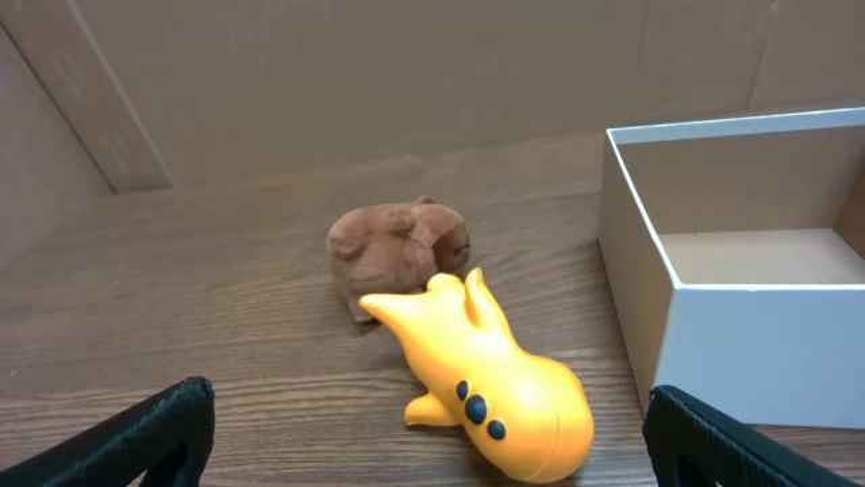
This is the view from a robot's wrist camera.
- If they were matching objects, which would take up fewer pixels in this wrist-camera shot, the brown plush toy @ (398, 242) or the large orange toy @ (506, 392)?
= the brown plush toy
- If the lens is focused on the large orange toy @ (506, 392), should I tell the photographer to turn the focus farther or nearer to sharpen the brown plush toy @ (398, 242)?
= farther
